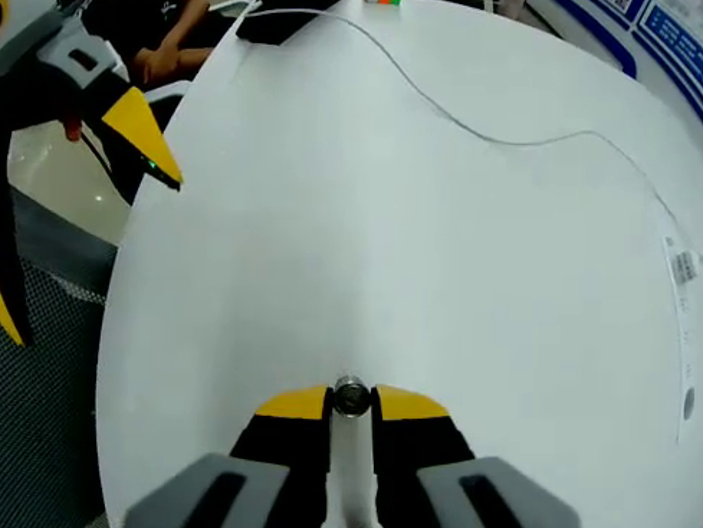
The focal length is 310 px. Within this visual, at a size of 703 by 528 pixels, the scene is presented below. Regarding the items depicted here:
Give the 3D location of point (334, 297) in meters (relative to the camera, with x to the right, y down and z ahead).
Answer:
(-0.011, 0.021, 0.188)

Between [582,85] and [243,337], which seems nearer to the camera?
[243,337]

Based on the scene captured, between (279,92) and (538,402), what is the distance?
1.113 feet

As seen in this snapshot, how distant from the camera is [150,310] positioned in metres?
0.176

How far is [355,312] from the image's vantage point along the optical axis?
0.607 ft

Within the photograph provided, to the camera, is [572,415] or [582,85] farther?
[582,85]

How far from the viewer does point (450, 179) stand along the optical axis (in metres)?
0.224

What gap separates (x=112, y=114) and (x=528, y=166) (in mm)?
309

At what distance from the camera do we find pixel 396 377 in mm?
172

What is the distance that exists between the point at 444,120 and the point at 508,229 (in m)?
0.118

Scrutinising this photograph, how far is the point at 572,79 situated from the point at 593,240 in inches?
12.49

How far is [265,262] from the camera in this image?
7.61 inches

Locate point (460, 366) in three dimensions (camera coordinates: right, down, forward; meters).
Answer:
(0.068, 0.065, 0.175)

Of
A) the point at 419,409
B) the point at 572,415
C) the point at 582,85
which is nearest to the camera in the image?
the point at 419,409

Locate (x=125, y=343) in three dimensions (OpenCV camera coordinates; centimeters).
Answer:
(-15.9, 5.9, 16.6)

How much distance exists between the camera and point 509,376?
0.568 ft

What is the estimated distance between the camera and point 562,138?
257 mm

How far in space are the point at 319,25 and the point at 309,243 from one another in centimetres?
32.3

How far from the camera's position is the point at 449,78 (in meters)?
0.276

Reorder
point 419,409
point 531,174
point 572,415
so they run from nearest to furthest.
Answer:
point 419,409 < point 572,415 < point 531,174

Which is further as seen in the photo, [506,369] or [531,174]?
[531,174]

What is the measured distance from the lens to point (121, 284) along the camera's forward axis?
7.12 inches

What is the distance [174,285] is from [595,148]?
452mm
